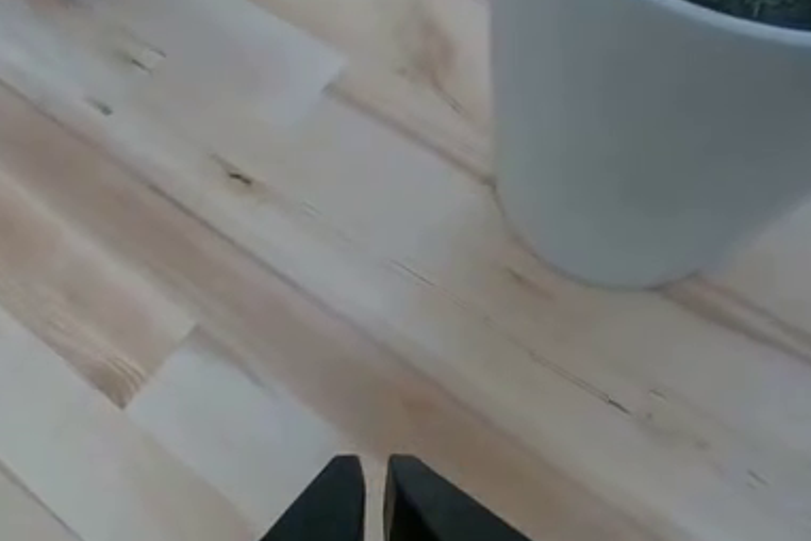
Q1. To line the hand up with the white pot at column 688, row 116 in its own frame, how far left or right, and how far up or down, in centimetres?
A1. Right by 7.0cm / up by 5.4cm.

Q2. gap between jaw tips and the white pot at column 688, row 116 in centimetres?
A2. About 10.8cm.

